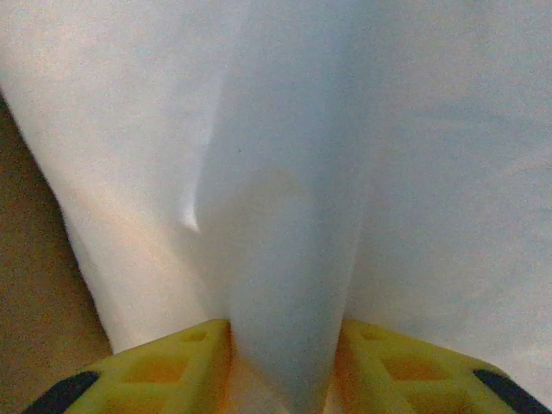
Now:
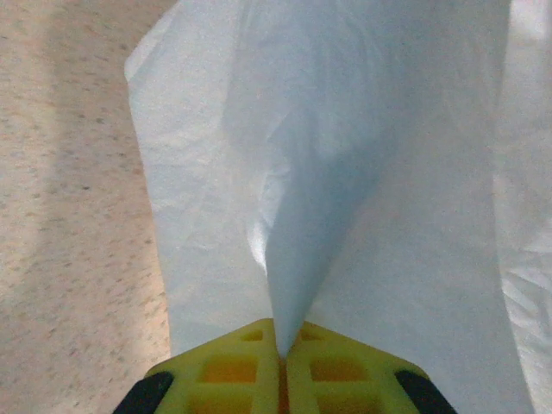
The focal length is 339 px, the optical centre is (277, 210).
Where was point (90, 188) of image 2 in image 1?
out of view
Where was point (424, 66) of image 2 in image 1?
out of view
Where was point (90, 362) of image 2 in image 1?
out of view
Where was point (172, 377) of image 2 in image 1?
on the gripper
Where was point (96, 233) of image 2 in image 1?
out of view
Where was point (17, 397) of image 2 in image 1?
out of view
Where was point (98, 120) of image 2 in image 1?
out of view
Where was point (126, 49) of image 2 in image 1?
out of view
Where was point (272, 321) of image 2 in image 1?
on the gripper
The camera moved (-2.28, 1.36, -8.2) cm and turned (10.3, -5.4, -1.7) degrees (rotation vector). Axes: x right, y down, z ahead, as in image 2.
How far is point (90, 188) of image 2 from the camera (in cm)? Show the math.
In image 1: out of view, so can't triangulate
Depth ~ 22.9 cm
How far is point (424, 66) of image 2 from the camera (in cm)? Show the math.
In image 1: out of view, so can't triangulate
Depth ~ 16.4 cm
